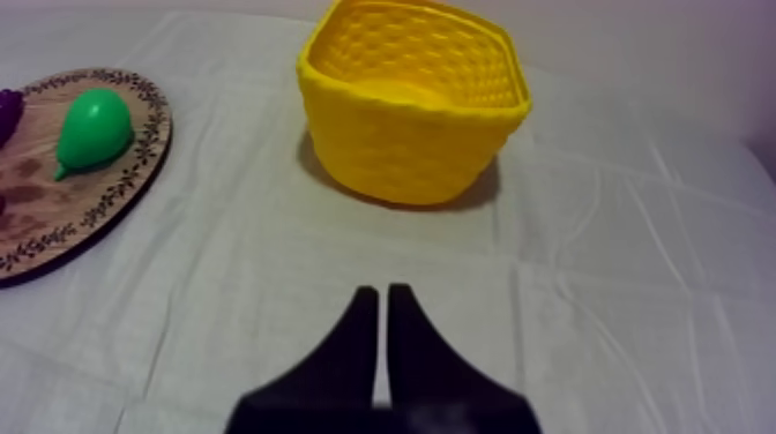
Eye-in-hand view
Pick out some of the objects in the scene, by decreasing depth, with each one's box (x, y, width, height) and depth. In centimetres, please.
green toy pear: [54, 89, 80, 92]; 31.4 cm
yellow basket: [297, 0, 234, 204]; 29.5 cm
round wooden board: [0, 68, 172, 219]; 28.5 cm

